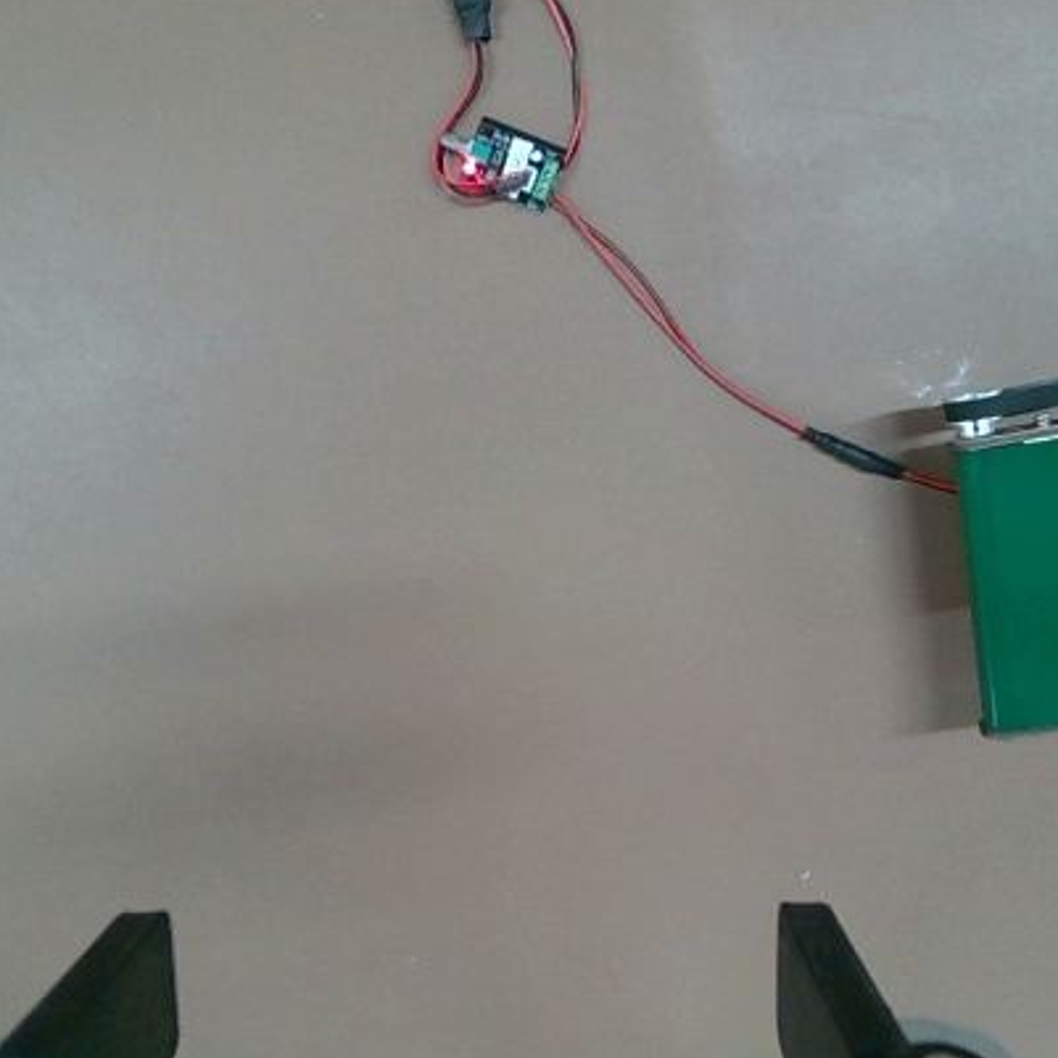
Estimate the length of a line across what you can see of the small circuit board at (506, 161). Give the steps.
True span ≈ 5.1 cm
Endpoints: (467, 144), (554, 182)
Span in the image = √((554 − 467)² + (182 − 144)²) = 95 px
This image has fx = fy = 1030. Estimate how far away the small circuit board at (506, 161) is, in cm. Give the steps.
Depth = focal length × true span / span in the image = 1030 × 5.1 / 95 = 55.3 cm
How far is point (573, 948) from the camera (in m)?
0.634
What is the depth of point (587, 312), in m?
0.566
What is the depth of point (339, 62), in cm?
54.8
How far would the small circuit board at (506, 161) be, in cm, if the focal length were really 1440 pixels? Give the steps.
Depth = focal length × true span / span in the image = 1440 × 5.1 / 95 = 77.3 cm
